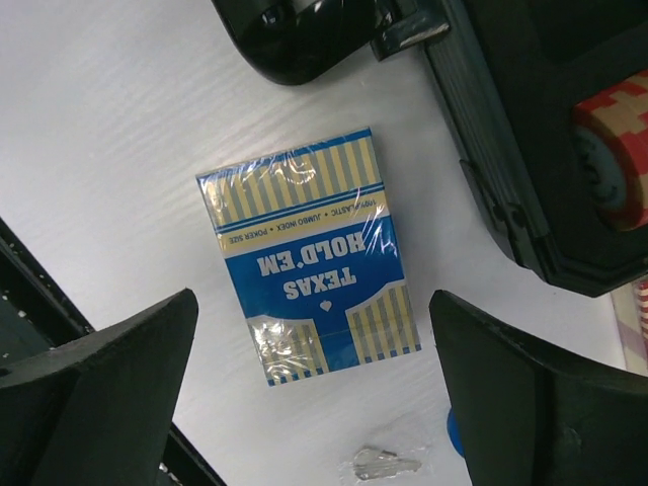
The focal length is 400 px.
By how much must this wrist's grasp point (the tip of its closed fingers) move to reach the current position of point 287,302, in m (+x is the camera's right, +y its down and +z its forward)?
(-0.011, 0.002, 0.006)

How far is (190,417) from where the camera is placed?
194 millimetres

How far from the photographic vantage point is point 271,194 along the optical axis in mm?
144

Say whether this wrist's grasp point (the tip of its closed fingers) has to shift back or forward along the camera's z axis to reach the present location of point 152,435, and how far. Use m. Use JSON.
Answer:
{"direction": "back", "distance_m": 0.039}

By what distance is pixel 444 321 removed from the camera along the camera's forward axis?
13.6 centimetres

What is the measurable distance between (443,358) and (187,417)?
0.429ft

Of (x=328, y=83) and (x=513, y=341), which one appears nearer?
(x=513, y=341)

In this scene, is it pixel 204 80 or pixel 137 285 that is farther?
pixel 137 285

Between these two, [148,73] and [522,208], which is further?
[148,73]

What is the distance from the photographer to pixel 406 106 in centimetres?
15.5

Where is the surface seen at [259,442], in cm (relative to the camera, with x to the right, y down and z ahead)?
(-3.2, 9.8, 19.7)

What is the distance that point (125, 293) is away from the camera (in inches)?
6.97

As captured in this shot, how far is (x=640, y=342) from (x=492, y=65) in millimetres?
142

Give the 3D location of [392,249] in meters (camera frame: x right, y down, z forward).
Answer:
(0.026, 0.001, 0.149)

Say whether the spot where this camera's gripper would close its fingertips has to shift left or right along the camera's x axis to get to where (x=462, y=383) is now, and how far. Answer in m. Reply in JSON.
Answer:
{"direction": "right", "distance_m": 0.046}

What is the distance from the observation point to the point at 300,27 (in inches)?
5.00

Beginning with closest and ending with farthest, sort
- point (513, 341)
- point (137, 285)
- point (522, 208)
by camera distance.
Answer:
point (513, 341)
point (522, 208)
point (137, 285)

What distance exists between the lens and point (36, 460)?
65mm

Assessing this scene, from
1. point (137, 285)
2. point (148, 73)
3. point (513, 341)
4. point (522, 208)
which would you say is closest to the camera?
point (513, 341)

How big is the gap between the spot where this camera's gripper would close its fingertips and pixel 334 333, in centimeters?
1.9

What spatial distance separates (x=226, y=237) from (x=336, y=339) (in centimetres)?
5.9

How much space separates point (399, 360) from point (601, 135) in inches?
4.81

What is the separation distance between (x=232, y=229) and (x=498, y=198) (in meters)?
0.095

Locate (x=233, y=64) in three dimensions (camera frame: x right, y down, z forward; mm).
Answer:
(-35, -70, 152)

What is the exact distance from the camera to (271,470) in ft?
0.659

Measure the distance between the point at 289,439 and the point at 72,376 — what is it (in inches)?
5.68

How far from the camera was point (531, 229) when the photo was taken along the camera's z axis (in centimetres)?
11.8
